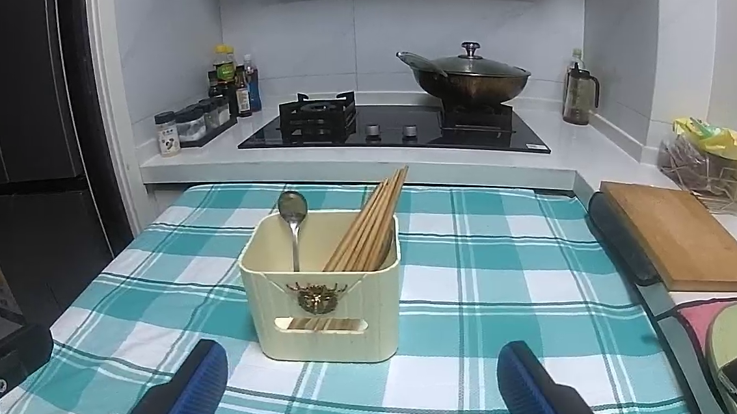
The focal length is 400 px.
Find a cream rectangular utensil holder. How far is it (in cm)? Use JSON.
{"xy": [281, 294], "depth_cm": 38.2}
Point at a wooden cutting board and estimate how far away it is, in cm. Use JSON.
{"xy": [693, 253], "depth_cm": 41.8}
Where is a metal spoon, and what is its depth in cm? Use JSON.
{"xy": [293, 207], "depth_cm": 45.8}
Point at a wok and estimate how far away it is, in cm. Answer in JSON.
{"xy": [462, 80], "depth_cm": 87.0}
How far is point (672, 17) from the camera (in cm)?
60.3
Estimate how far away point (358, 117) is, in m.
1.130
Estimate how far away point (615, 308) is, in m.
0.463
